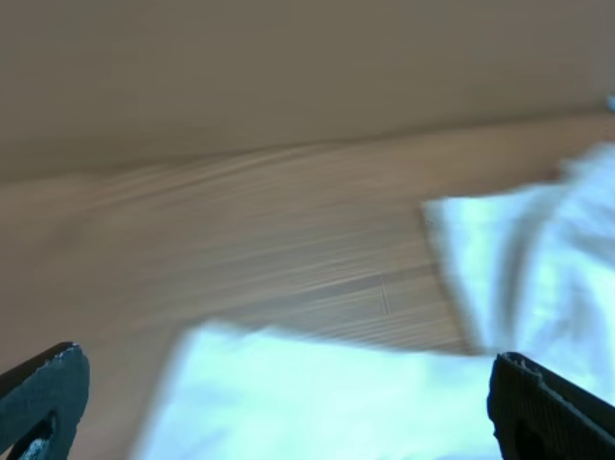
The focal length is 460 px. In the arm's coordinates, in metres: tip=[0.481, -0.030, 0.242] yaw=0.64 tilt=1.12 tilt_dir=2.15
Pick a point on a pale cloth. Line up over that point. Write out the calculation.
Pale cloth: at (586, 293)
Where the gripper would land: below the picture
Error right in the picture ≈ 0.308 m
Error up in the picture ≈ 0.164 m
Picture right, in the arm's axes = (cos(yaw), sin(yaw)) = (cos(0.64), sin(0.64)) = (0.802, 0.597)
Picture up, in the arm's axes = (-sin(yaw), cos(yaw)) = (-0.597, 0.802)
Move = error right × picture right + error up × picture up = 0.308 × (0.802, 0.597) + 0.164 × (-0.597, 0.802) = (0.149, 0.315) m
Goal = tip + move = (0.481, -0.030) + (0.149, 0.315) = (0.630, 0.285) m
Length of the move = √(0.149² + 0.315²) = 0.348 m
Lined up before the move (within 0.02 m)? 0.348 ≥ 0.02, so no
